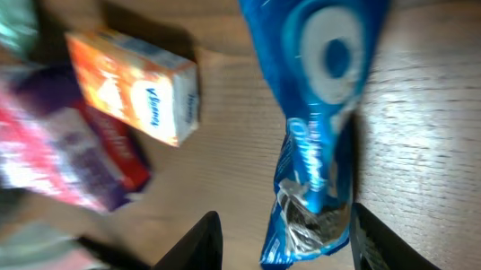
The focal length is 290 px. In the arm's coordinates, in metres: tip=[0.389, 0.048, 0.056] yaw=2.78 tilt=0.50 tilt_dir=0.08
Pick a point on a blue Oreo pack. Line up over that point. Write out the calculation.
Blue Oreo pack: at (314, 4)
Going straight down, the gripper lands at: (307, 178)
Gap right in the image ≈ -0.004 m
Gap up in the image ≈ 0.062 m
Image right, in the arm's axes = (cos(yaw), sin(yaw)) = (cos(2.78), sin(2.78)) = (-0.935, 0.354)
Image up, in the arm's axes = (-sin(yaw), cos(yaw)) = (-0.354, -0.935)
Move = gap right × image right + gap up × image up = -0.004 × (-0.935, 0.354) + 0.062 × (-0.354, -0.935) = (-0.018, -0.059) m
Target = tip + move = (0.389, 0.048) + (-0.018, -0.059) = (0.371, -0.011) m
Length of the move = √((-0.018)² + (-0.059)²) = 0.062 m
Lined up before moving (within 0.02 m)? 0.062 ≥ 0.02, so no
